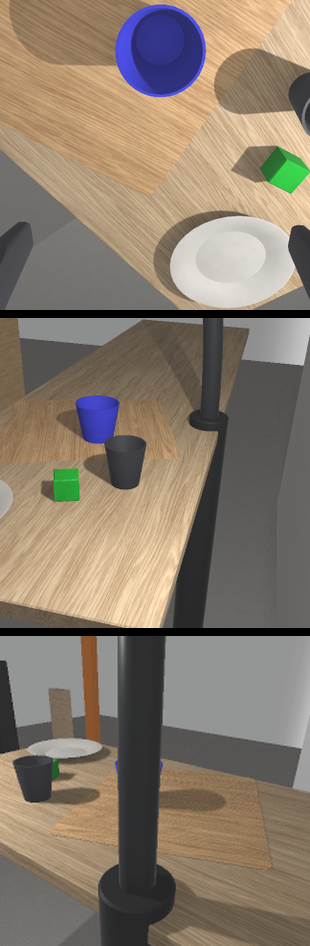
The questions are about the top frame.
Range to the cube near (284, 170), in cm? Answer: 44.3 centimeters
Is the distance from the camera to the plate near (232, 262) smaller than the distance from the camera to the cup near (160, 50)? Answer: no
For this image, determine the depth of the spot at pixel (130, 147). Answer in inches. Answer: 18.6 inches
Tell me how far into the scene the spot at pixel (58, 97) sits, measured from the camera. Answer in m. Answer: 0.440 meters
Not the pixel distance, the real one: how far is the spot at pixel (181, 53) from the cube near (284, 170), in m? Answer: 0.200 meters
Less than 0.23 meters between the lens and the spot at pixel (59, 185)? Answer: no
